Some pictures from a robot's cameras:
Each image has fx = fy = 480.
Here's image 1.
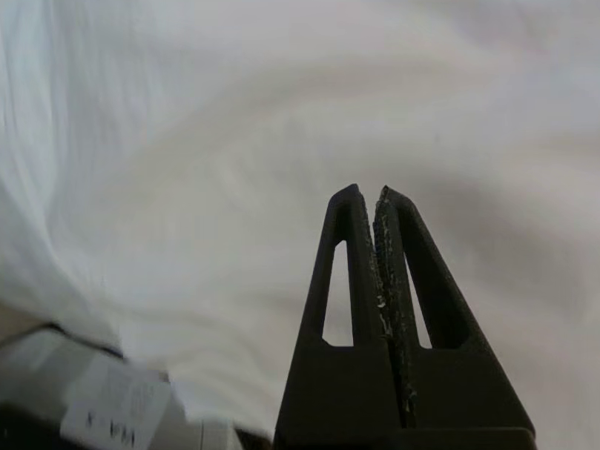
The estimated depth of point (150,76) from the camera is 19 cm.
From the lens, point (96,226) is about 23 cm away.
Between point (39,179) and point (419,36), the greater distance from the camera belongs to point (39,179).
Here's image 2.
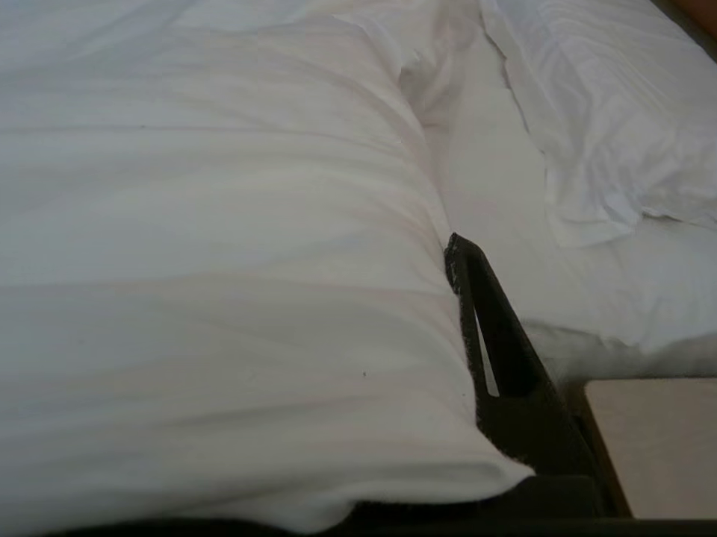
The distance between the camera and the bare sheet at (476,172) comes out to 59 cm.
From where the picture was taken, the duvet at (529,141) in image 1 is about 15 cm away.
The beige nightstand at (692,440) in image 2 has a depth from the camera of 49 cm.
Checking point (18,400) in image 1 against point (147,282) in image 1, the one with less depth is point (147,282) in image 1.
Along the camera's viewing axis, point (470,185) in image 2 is 57 cm out.
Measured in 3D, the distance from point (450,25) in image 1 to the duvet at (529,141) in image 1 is 5 cm.
